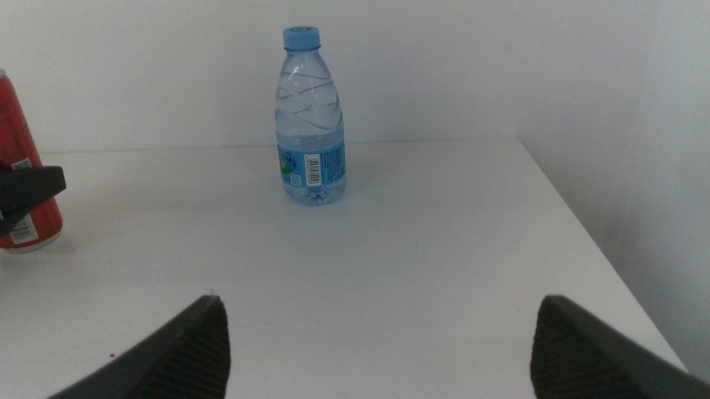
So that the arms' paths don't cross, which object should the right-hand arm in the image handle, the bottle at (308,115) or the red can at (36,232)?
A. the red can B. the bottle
B.

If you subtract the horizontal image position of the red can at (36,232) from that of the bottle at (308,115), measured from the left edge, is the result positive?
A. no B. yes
B.

